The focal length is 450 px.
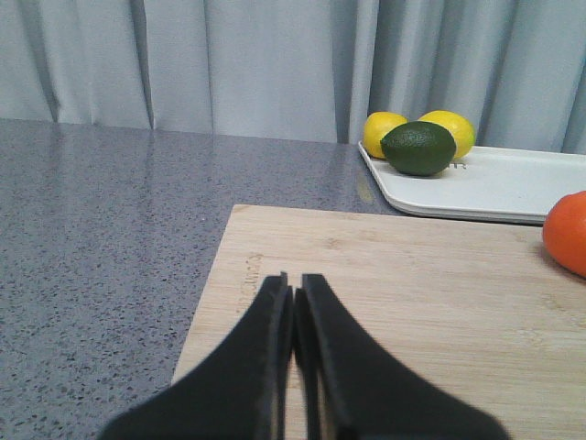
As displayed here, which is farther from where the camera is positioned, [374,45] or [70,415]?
[374,45]

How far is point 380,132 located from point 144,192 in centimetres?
30.4

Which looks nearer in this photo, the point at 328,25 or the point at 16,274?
the point at 16,274

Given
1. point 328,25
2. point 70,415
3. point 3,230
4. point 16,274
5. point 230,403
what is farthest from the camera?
point 328,25

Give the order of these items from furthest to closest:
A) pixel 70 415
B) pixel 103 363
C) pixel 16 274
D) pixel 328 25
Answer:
pixel 328 25
pixel 16 274
pixel 103 363
pixel 70 415

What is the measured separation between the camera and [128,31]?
610 millimetres

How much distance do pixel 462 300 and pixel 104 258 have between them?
240 millimetres

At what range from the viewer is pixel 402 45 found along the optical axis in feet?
2.145

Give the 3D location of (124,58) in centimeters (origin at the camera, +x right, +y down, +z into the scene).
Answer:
(-23.2, -19.4, 62.1)

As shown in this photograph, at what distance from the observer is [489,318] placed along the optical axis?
25.9 cm

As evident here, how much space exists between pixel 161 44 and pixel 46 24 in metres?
0.153

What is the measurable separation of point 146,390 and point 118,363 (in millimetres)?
25

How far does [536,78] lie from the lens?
680 mm

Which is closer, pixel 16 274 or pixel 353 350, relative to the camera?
pixel 353 350

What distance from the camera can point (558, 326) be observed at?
25.5 centimetres

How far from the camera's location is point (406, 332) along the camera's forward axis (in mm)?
240

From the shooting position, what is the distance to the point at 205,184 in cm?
47.3

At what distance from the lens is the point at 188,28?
0.610 meters

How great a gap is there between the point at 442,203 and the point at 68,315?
35.4cm

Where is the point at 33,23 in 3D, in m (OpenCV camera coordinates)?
(-0.352, -0.238, 0.611)

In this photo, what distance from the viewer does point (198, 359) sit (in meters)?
0.209

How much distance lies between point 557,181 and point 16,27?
0.731 meters

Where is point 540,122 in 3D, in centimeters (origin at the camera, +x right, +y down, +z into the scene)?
(38.0, -11.9, 69.8)
